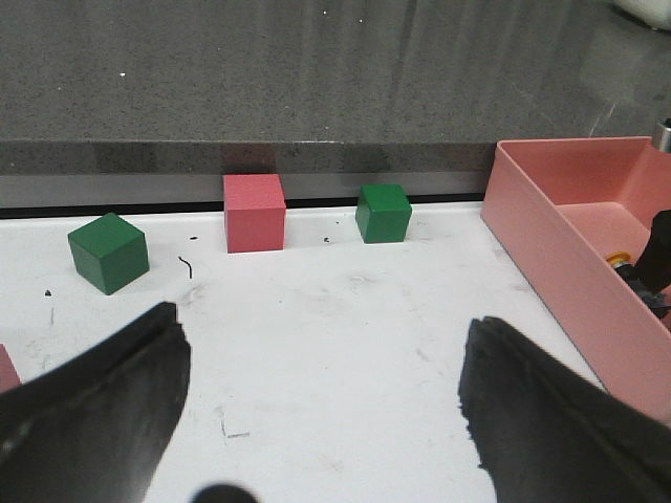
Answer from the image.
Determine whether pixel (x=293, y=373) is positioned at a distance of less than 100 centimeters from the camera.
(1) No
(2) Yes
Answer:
(2)
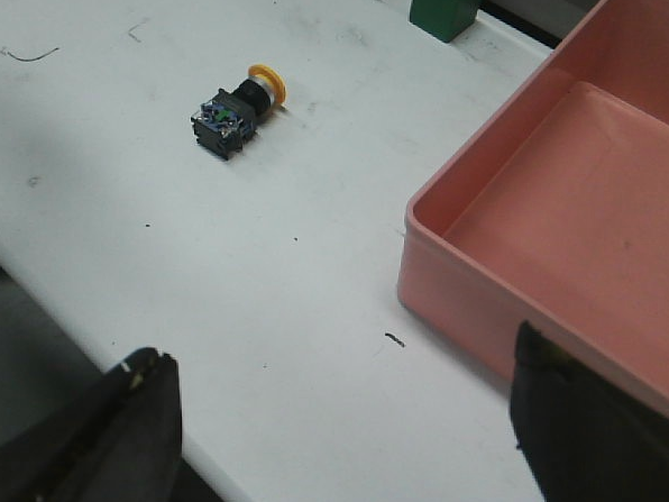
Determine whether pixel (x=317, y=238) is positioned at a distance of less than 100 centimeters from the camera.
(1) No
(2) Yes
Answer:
(2)
